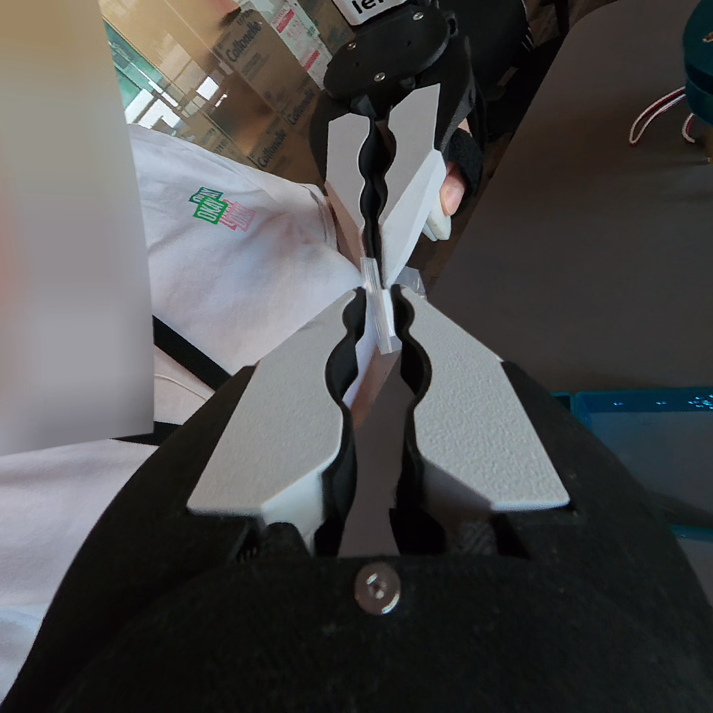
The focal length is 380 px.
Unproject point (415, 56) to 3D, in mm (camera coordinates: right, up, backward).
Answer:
(29, 149, -175)

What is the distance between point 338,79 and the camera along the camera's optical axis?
0.198 m

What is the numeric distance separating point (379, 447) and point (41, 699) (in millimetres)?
232

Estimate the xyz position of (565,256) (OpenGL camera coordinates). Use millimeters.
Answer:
(142, 68, -243)

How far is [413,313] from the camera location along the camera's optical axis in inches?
4.50

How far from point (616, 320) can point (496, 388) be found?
16.8 centimetres

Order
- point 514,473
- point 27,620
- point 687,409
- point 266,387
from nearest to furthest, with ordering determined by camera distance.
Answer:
point 514,473 → point 266,387 → point 687,409 → point 27,620

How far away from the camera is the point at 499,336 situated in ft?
0.817

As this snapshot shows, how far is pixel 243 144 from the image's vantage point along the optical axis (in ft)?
7.291

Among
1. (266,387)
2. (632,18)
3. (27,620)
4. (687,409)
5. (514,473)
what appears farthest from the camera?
(632,18)

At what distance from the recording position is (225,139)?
2.176 metres

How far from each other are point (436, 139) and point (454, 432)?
5.45 inches

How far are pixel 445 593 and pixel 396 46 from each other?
233 mm

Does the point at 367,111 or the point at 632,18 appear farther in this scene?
the point at 632,18

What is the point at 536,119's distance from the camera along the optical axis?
31.7cm

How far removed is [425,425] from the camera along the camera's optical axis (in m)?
0.079

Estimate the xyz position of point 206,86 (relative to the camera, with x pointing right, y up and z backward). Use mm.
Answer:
(-823, 1495, -2044)

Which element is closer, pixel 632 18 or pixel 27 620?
pixel 27 620

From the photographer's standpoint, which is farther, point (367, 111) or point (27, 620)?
point (27, 620)

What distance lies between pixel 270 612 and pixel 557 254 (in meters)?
0.265

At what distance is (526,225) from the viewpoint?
0.274 meters

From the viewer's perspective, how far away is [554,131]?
296 mm
